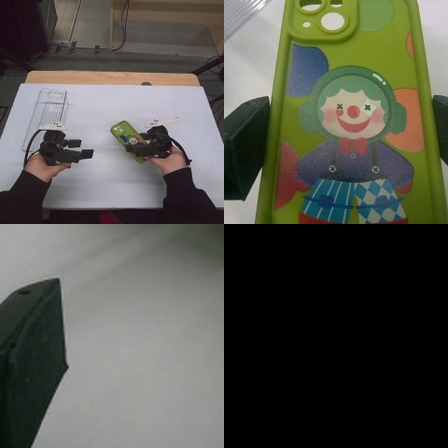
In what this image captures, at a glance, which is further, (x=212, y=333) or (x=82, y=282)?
(x=212, y=333)

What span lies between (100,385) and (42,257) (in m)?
0.077

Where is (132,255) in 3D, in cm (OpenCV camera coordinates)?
(1.3, -5.0, 24.1)

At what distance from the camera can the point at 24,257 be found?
21.3 cm

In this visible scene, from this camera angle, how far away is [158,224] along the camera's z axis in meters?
0.260

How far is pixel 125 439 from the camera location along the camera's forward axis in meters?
0.195

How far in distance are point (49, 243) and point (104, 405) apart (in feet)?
0.311

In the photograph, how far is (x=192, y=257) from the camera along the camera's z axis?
0.260 meters

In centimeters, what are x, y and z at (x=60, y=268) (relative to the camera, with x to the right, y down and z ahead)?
(-2.8, -3.8, 21.8)

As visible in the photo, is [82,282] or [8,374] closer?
[8,374]

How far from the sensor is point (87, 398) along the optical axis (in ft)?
0.641

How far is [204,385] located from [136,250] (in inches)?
3.66

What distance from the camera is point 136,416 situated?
201 millimetres

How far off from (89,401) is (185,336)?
0.072 m

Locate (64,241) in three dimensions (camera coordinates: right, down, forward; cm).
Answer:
(-2.7, -5.5, 22.6)

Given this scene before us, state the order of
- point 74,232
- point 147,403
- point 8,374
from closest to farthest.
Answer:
point 8,374
point 147,403
point 74,232

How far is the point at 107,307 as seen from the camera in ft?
0.720

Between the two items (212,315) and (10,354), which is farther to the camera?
(212,315)

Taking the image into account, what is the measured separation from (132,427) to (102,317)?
0.060 meters

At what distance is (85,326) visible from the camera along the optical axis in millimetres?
210

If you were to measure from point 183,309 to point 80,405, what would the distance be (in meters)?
0.089

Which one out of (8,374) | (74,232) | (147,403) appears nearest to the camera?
(8,374)

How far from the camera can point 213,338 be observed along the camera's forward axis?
239 millimetres
